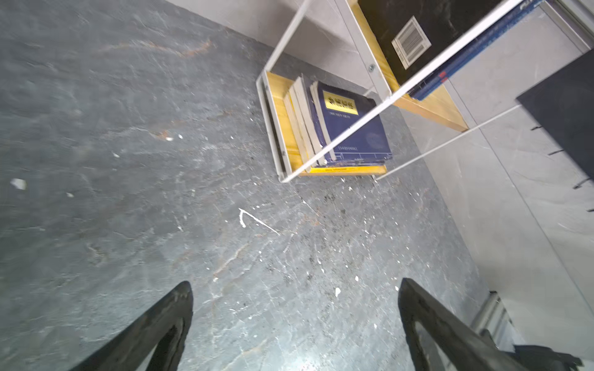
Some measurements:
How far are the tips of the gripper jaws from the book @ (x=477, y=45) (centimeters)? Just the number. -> 24.6
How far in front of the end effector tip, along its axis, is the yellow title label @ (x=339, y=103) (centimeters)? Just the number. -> 31.5
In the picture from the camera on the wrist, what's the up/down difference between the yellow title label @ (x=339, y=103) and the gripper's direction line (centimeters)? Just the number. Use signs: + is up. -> 3.2
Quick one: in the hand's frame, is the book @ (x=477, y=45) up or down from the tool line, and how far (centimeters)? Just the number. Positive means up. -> 10.3
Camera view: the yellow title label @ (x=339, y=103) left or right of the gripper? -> right
